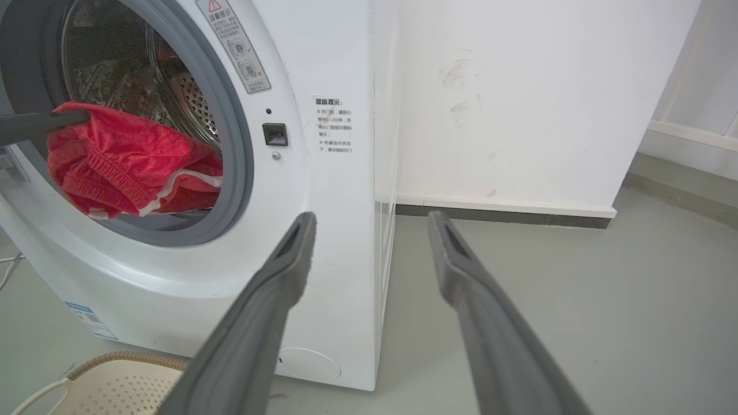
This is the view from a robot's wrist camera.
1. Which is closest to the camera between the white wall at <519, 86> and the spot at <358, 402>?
Pretty sure it's the spot at <358, 402>.
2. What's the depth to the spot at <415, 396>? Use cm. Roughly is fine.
It's roughly 51 centimetres from the lens.
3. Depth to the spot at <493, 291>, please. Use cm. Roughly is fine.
It's 8 centimetres away.
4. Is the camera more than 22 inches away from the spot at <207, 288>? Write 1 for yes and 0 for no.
0
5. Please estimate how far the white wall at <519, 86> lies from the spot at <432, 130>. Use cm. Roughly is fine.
Best guess: 24 centimetres.
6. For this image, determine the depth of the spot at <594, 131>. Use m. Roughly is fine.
Close to 0.73 metres.
